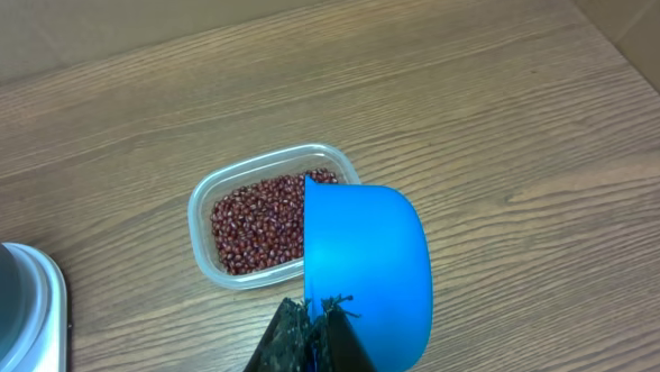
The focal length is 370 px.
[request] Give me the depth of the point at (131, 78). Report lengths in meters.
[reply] Somewhere near 0.490 meters.
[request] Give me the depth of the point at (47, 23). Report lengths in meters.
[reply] Somewhere near 0.446 meters.
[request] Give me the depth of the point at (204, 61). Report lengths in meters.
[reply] Somewhere near 0.501 meters.
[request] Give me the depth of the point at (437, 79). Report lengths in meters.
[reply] Somewhere near 0.483 meters.
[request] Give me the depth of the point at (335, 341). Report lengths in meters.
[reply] Somewhere near 0.070 meters.
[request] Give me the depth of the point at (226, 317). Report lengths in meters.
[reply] Somewhere near 0.357 meters.
